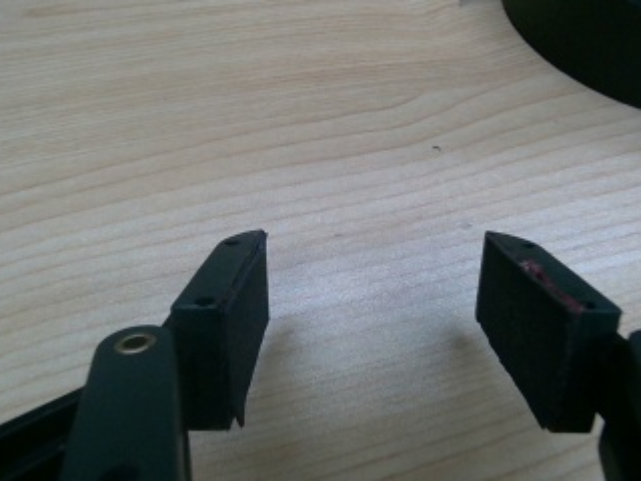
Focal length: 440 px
| closer one (point (x=485, y=63), point (x=57, y=243)) | point (x=57, y=243) |
| point (x=259, y=269) depth from viewpoint | 0.089 m |
| distance from point (x=259, y=269) to point (x=57, y=243) | 0.080 m |
| point (x=441, y=111) range from camera | 0.153 m |
| distance from point (x=441, y=111) to point (x=617, y=141) | 0.059 m |
